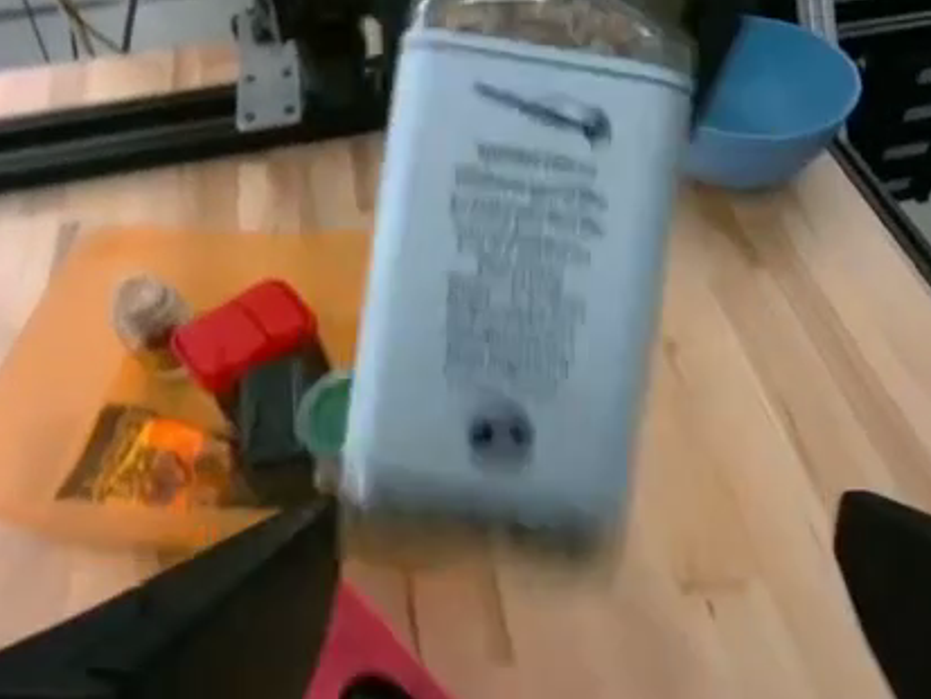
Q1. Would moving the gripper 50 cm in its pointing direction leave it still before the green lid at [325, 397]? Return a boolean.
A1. false

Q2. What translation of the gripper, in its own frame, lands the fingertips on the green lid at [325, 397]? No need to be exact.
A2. left 10 cm / down 5 cm / forward 19 cm

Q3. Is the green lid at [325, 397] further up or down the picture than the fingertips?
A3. up

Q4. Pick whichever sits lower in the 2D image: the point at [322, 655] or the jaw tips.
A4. the point at [322, 655]

